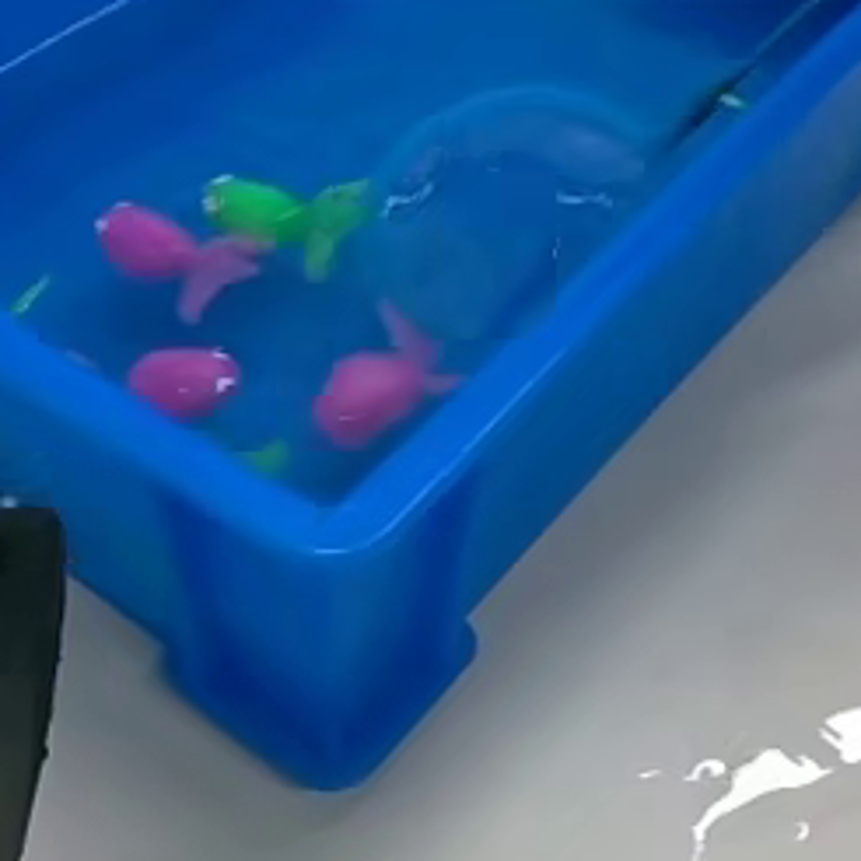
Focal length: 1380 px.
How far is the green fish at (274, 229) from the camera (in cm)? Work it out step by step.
True size ≈ 3.2 cm
Edges: (213, 226), (353, 233)
Size in pixels = sqrt((353 - 213)^2 + (233 - 226)^2) = 140 px
Distance = focal length * true size / size in pixels = 1380 * 3.2 / 140 = 31.5 cm
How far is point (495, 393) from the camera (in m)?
0.211
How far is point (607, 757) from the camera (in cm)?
27.3
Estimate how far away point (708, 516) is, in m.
0.304
